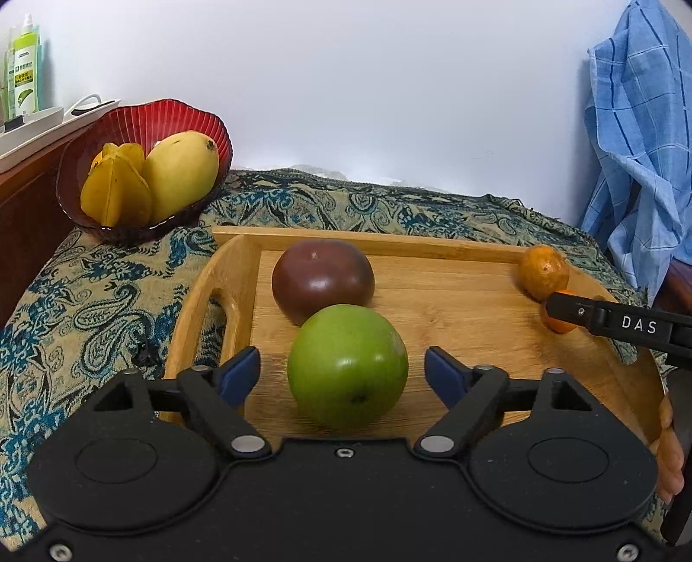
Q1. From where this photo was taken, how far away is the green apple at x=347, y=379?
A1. Approx. 4.7 inches

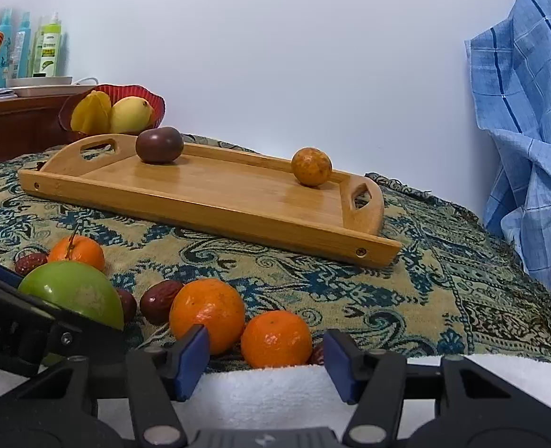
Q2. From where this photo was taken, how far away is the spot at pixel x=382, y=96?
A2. Approx. 28.5 inches

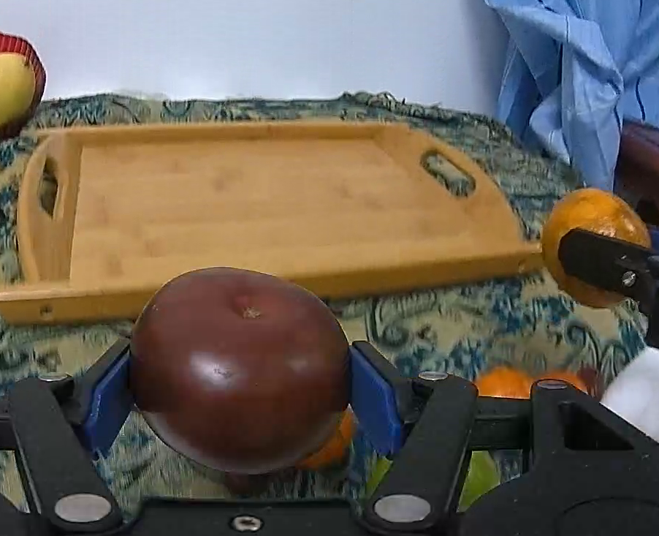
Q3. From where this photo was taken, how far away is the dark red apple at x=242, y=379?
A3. Approx. 4.8 inches

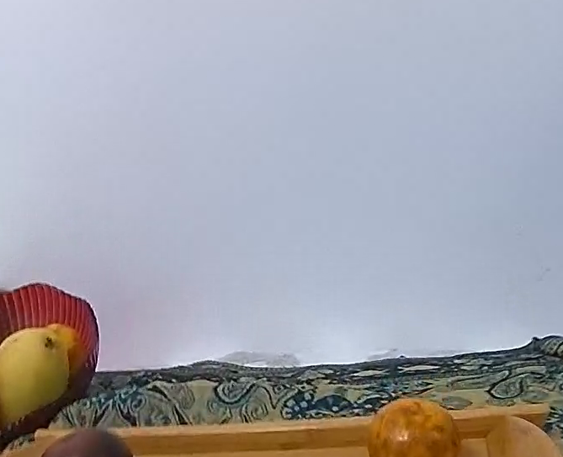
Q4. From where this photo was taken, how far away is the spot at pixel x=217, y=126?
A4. Approx. 27.6 inches

